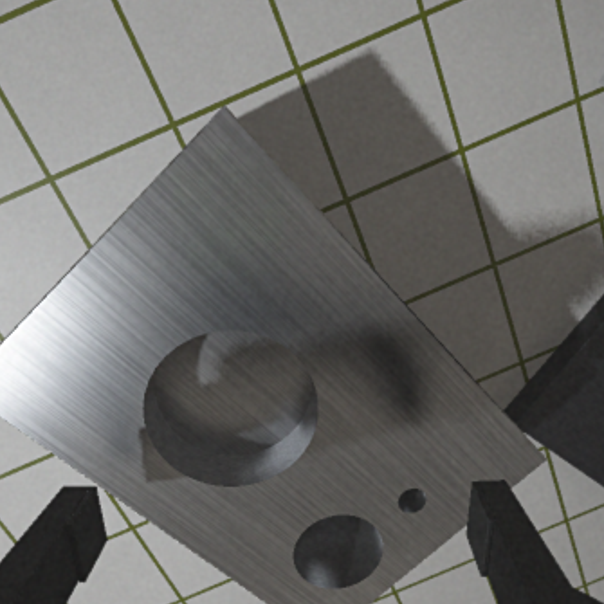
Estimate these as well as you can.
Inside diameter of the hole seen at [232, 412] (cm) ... 4.8
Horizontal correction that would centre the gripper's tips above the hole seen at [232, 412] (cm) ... 2.0
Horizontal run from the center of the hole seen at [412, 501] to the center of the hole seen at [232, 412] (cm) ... 6.2
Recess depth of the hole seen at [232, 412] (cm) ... 1.8
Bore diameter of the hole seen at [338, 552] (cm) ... 2.9
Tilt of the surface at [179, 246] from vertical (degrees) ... 90
